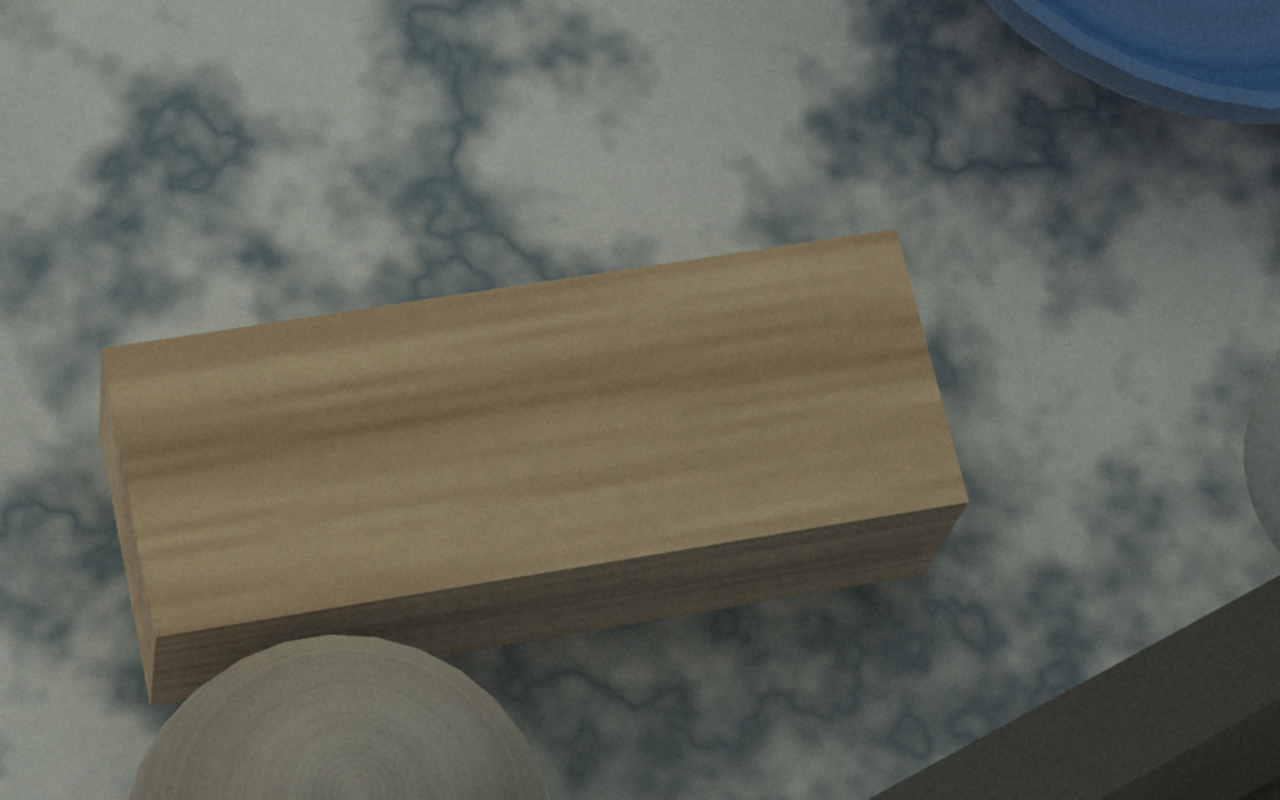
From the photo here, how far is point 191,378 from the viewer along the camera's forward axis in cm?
62.7

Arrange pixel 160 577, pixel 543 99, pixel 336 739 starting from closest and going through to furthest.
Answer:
pixel 336 739, pixel 160 577, pixel 543 99

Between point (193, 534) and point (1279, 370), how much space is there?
0.601 ft

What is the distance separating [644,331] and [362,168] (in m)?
0.071

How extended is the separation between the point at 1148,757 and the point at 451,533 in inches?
8.46

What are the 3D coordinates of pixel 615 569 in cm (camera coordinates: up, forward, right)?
(-2.7, 63.0, -0.4)

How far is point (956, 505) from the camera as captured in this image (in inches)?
25.12

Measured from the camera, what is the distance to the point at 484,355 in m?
0.636

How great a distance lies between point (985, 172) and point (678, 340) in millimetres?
87

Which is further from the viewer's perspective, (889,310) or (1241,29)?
(1241,29)

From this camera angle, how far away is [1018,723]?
0.426m

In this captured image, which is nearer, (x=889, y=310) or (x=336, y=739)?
(x=336, y=739)

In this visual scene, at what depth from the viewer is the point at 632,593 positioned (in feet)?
2.112

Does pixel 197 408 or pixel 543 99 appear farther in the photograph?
pixel 543 99

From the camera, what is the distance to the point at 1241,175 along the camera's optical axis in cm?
70.8

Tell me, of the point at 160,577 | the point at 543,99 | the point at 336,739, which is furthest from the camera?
the point at 543,99

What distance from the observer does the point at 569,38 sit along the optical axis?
2.294ft

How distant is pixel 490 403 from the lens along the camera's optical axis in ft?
2.076

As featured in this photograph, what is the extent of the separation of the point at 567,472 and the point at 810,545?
4.3 cm

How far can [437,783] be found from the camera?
0.577 m

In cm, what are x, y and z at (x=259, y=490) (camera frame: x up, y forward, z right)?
(-1.4, 62.2, -6.0)

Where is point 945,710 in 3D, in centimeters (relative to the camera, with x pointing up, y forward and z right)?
(-5.2, 66.1, 5.1)

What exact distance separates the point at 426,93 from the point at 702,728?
124 millimetres
